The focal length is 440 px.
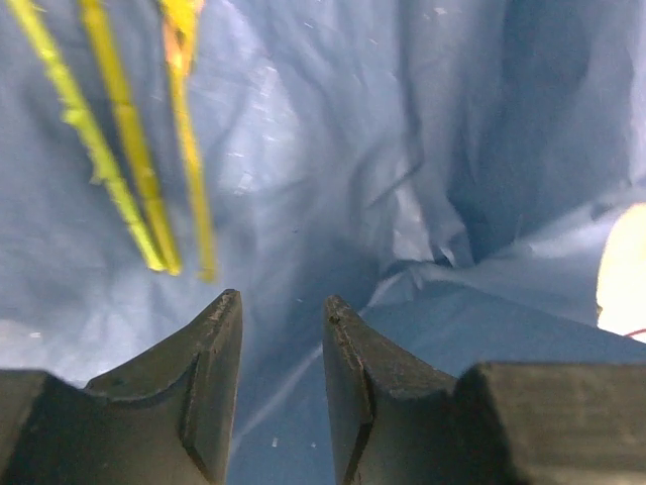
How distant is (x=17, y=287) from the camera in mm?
123

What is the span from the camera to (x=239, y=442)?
0.719 ft

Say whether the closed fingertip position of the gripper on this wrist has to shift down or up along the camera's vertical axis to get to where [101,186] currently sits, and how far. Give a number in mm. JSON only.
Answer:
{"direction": "up", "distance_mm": 36}

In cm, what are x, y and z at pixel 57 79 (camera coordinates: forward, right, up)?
(11.0, -7.1, 4.3)

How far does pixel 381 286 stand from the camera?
9.79 inches

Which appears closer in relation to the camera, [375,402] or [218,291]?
[375,402]

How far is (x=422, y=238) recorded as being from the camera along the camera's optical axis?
0.254 m

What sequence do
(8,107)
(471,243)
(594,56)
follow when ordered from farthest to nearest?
(471,243)
(594,56)
(8,107)

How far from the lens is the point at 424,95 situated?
212 millimetres

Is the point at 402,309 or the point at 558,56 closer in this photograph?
the point at 558,56

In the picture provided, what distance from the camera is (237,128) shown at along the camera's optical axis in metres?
0.155

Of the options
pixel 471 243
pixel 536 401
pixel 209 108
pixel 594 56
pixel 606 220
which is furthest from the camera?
pixel 471 243

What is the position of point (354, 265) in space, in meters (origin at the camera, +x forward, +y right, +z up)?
(0.226, 0.016, -0.012)

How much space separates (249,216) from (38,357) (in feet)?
0.291

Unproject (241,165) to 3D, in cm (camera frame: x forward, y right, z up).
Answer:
(16.2, -3.1, 2.9)

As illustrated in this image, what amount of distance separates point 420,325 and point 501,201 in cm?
8.0

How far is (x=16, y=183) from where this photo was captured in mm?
115

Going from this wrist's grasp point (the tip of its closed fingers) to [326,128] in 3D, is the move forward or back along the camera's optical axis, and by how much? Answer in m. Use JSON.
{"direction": "forward", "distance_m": 0.033}

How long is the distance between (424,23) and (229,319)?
0.517ft

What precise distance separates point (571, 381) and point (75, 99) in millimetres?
128

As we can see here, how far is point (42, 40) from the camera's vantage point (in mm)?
105

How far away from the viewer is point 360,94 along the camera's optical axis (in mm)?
187

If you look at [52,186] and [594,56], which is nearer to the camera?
[52,186]

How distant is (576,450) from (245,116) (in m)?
0.145

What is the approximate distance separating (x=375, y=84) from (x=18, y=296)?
0.515 ft

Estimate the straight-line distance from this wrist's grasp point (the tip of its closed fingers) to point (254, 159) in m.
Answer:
0.054

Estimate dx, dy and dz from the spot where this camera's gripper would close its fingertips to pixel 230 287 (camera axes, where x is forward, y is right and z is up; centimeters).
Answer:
(3.3, -2.4, 0.0)
